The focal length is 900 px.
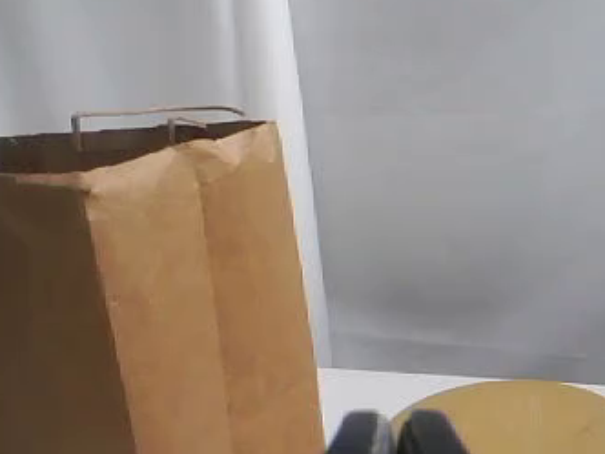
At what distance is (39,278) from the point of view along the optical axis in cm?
36.3

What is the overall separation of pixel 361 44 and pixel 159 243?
1.816 feet

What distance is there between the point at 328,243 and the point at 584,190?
285 millimetres

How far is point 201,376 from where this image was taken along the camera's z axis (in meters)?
0.404

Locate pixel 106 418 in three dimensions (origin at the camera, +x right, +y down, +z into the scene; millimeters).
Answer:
(-78, 77, 366)

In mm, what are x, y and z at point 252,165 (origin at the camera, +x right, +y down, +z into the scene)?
(-24, -29, 435)

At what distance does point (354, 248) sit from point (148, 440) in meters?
0.608

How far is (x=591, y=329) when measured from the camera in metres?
0.861

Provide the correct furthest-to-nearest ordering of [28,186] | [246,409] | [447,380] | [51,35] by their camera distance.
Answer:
[51,35] → [447,380] → [246,409] → [28,186]

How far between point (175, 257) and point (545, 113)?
1.728ft

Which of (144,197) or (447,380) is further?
(447,380)

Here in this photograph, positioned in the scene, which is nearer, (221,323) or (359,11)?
(221,323)

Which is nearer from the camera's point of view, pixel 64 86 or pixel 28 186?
pixel 28 186

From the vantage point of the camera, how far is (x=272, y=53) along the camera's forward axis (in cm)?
87.2

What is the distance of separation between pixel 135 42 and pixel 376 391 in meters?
0.424

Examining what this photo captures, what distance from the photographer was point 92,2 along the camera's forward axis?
93.6cm

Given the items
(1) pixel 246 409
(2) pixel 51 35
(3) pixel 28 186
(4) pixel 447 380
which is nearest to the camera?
(3) pixel 28 186

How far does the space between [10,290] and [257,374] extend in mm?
127

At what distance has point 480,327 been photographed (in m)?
0.921

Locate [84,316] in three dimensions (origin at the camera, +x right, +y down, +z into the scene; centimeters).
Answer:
(-8.4, 3.5, 35.8)

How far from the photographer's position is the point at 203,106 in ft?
2.940

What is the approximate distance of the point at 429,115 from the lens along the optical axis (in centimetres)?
87.7

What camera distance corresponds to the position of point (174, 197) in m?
0.388
